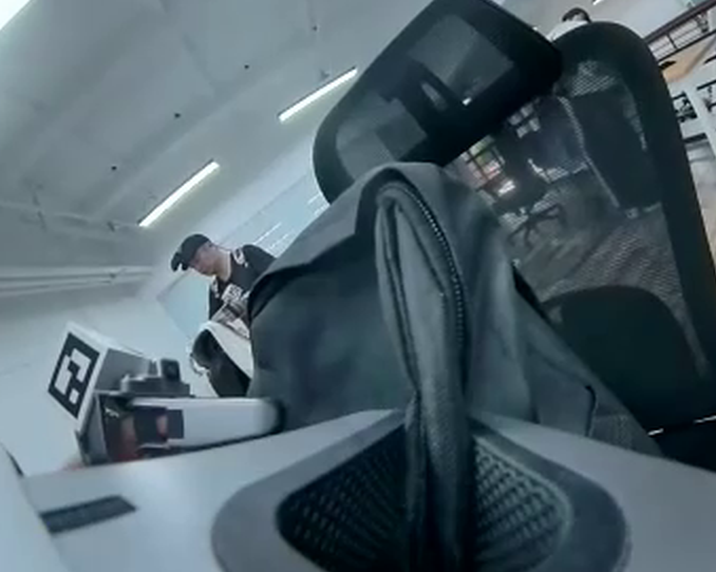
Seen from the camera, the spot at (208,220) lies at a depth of 474.4 cm.
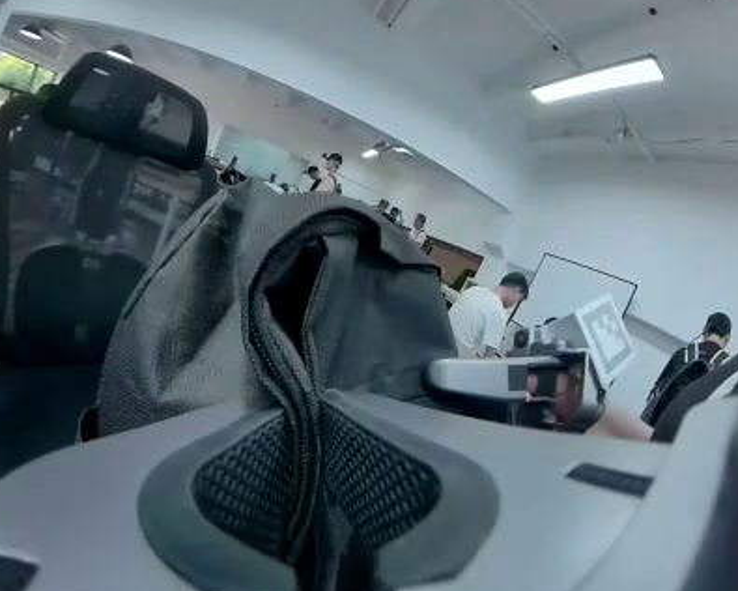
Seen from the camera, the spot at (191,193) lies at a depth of 55.8 cm.
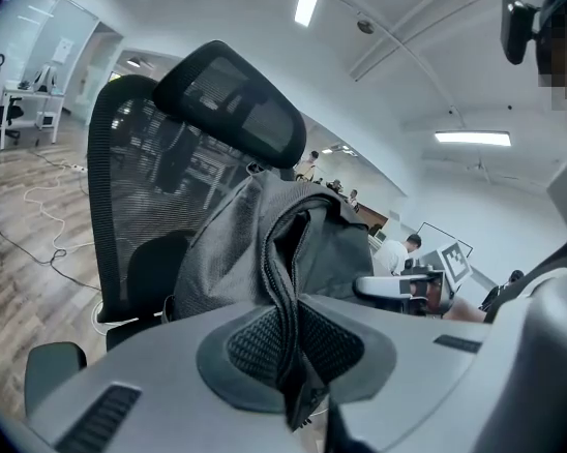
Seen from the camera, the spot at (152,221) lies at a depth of 26.2 cm.
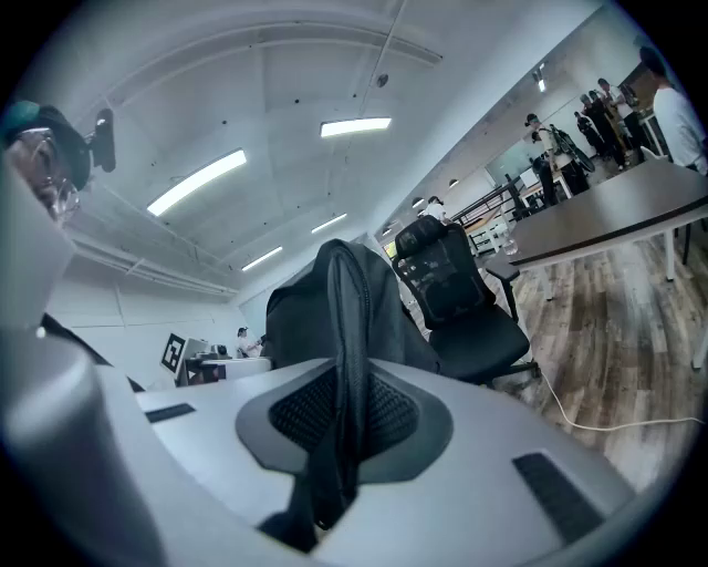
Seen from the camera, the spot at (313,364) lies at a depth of 9.7 cm.
